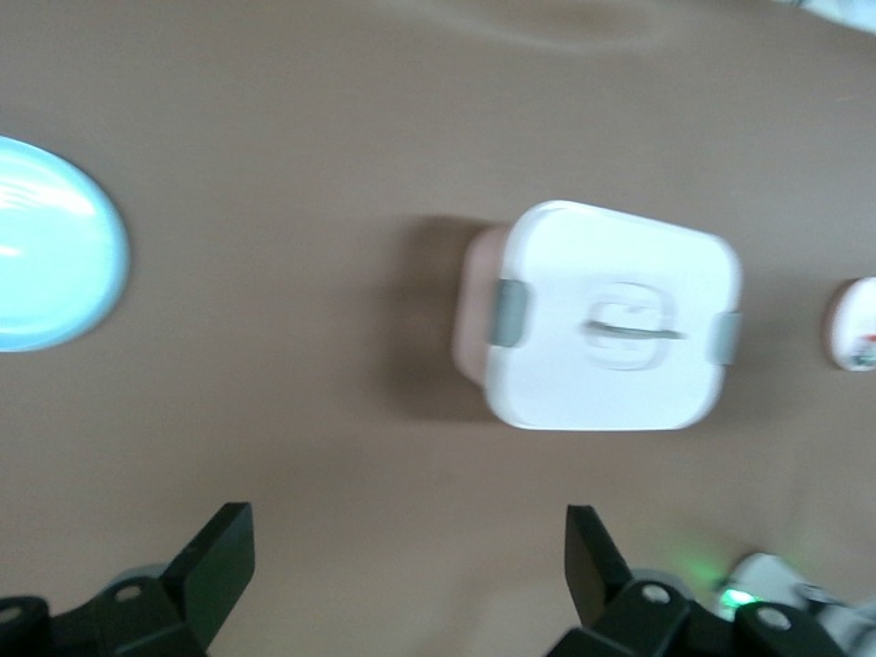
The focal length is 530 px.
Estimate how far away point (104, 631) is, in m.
0.095
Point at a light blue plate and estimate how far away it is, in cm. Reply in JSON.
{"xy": [62, 233], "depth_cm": 48.3}
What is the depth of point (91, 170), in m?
0.490
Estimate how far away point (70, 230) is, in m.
0.485
